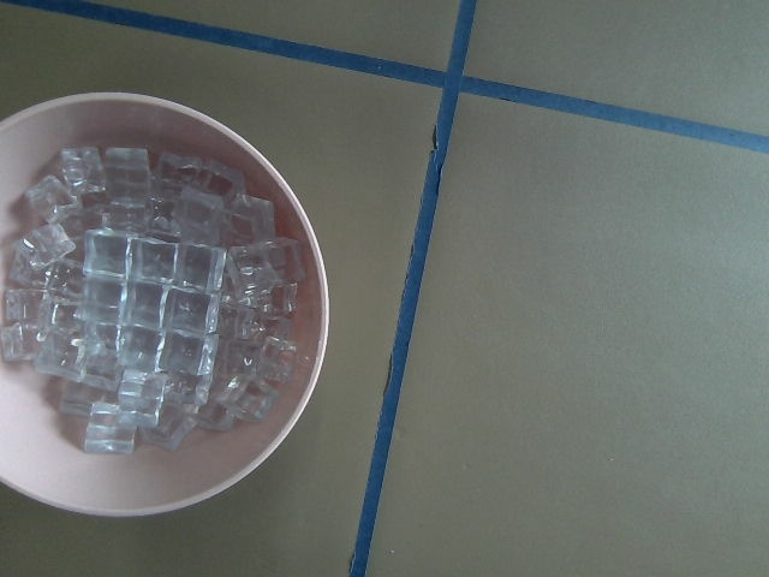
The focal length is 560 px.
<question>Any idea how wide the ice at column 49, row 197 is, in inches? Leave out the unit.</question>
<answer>0.9</answer>
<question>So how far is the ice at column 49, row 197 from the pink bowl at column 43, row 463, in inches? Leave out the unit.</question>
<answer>5.6</answer>
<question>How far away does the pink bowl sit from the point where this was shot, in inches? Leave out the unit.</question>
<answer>11.3</answer>
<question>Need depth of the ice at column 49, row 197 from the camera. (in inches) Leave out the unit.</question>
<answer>12.0</answer>
